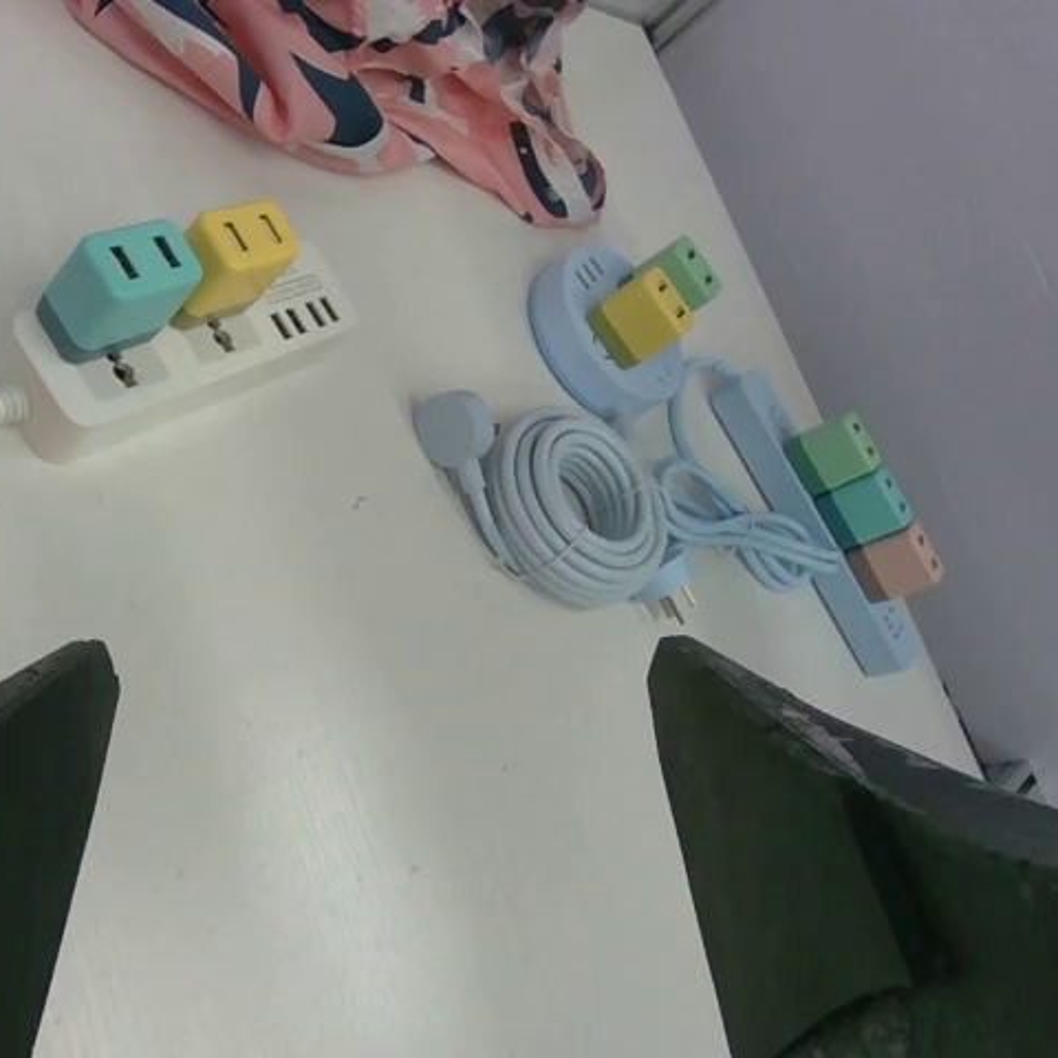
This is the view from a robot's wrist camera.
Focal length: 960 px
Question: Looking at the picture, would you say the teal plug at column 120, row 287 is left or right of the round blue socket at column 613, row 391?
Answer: left

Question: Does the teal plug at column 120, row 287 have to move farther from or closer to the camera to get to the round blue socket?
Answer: farther

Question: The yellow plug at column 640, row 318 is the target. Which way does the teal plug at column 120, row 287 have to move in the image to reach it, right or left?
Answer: right

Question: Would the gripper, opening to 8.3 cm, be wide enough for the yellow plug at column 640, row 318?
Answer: Yes

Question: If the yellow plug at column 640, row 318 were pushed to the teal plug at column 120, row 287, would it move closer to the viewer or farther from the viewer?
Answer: closer

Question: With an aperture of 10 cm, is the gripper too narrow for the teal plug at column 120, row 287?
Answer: No

